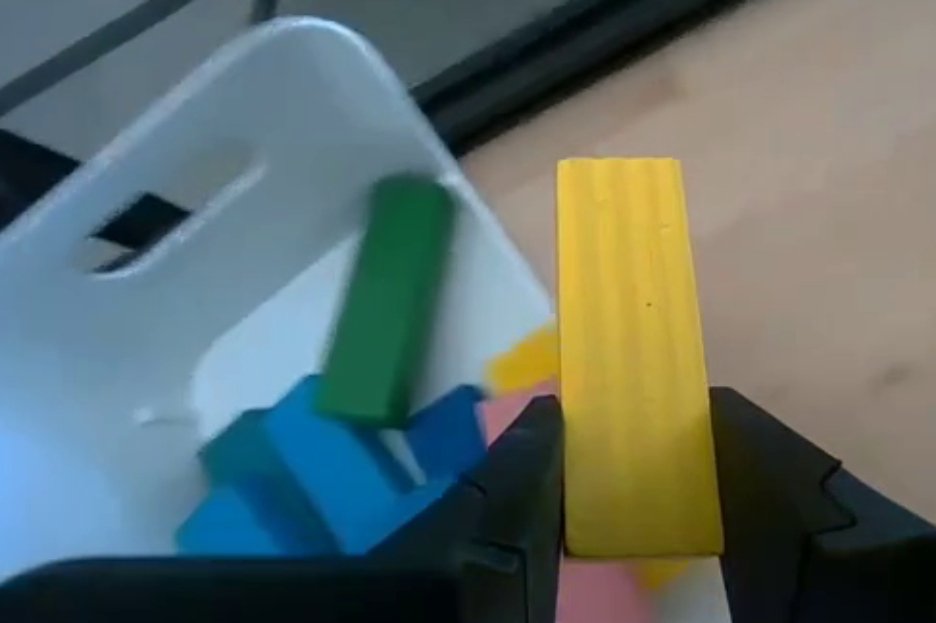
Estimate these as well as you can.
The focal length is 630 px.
If I drag the green bar near column 387, row 302 straight toward the thin yellow bar near column 640, row 350, which way does it move in the image, right or left?
(A) right
(B) left
A

Which side of the green bar near column 387, row 302 needs a block so the thin yellow bar near column 640, row 350 can't slide sideways into it, right or left, from the camera's view?
(A) right
(B) left
A

